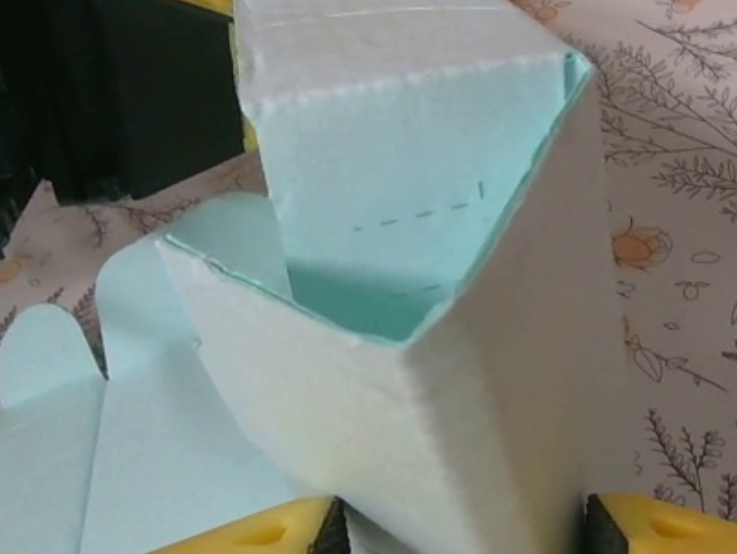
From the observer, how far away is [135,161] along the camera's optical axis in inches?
7.98

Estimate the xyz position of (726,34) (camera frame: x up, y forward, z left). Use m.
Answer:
(0.097, 0.268, -0.143)

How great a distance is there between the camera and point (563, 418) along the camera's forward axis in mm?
85

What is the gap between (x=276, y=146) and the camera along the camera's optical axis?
83 millimetres

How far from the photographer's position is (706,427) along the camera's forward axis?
18.8 cm

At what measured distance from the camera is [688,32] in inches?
10.88

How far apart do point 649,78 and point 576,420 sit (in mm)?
221

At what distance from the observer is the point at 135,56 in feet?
0.618

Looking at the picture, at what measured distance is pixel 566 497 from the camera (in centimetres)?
8.8

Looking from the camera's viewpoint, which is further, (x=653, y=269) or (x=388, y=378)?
(x=653, y=269)

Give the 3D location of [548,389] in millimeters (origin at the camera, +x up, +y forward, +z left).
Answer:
(-13, 80, -20)

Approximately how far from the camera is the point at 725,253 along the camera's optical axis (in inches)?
8.49

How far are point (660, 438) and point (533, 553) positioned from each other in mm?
128

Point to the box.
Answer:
(418,183)

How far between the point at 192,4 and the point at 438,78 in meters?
0.129

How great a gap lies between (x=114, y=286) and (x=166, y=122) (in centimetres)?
8.3

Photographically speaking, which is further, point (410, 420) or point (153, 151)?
point (153, 151)

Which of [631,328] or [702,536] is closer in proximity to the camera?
[702,536]
